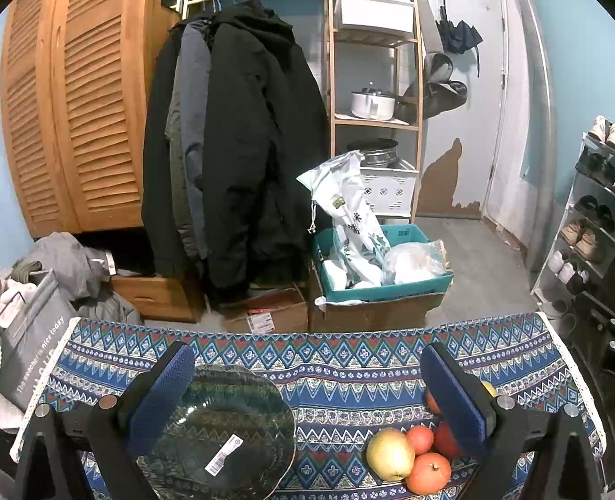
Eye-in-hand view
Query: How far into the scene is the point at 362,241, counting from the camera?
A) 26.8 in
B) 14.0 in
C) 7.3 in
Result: A
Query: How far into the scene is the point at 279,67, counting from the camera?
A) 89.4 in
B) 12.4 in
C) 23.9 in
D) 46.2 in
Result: C
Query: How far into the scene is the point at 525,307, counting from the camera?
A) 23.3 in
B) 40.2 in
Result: B
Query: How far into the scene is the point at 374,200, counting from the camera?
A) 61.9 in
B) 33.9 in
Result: B
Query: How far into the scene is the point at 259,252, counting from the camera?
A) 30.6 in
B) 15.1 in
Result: A
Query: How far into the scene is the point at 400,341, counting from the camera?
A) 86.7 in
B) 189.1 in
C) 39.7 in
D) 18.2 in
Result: D
